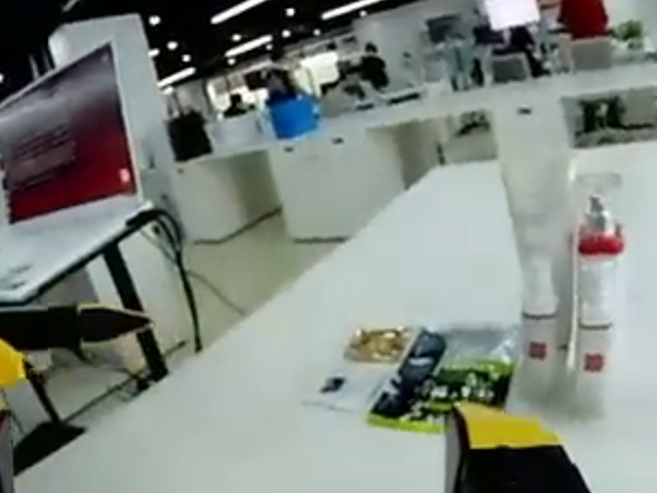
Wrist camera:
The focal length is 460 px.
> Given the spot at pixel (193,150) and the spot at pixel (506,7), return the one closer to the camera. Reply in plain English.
The spot at pixel (193,150), I think.
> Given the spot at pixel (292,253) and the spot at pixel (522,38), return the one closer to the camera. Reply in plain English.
The spot at pixel (292,253), I think.
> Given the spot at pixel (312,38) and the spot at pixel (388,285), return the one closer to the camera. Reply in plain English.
The spot at pixel (388,285), I think.
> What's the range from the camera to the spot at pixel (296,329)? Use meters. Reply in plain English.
I'd say 0.57 meters.
